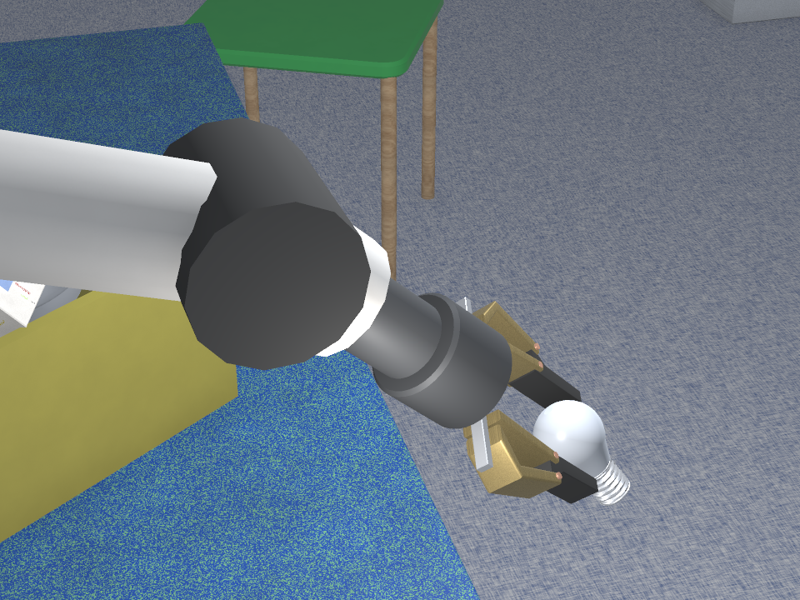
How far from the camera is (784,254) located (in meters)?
2.783

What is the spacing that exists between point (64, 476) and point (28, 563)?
0.082 metres

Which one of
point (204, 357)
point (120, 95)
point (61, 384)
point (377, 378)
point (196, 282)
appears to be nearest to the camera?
point (196, 282)

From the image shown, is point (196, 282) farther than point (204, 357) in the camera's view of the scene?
No

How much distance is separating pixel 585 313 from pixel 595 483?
1.692 metres

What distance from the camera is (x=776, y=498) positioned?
7.046 feet

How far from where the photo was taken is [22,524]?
1.128 metres

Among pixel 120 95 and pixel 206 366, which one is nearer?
pixel 206 366

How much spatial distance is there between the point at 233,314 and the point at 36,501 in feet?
1.624

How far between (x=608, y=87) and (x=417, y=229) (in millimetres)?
871

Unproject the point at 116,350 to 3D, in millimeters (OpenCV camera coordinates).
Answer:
(-231, 41, 1142)

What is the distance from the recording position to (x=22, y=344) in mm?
1061

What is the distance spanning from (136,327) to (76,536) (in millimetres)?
174

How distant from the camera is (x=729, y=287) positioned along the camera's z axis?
8.783 feet

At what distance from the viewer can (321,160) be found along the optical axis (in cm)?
313.7

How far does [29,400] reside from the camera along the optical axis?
1.087 metres

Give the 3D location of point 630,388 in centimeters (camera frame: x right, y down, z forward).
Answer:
(39.2, 15.1, 239.3)

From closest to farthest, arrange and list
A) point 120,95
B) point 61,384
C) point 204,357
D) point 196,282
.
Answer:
point 196,282 < point 61,384 < point 204,357 < point 120,95

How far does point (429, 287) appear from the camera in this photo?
2.673 meters

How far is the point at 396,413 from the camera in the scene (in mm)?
2331

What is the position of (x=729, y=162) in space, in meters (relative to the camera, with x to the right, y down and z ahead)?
(0.735, -0.308, 3.134)

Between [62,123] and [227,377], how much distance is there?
2.165ft

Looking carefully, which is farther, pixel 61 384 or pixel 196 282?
pixel 61 384
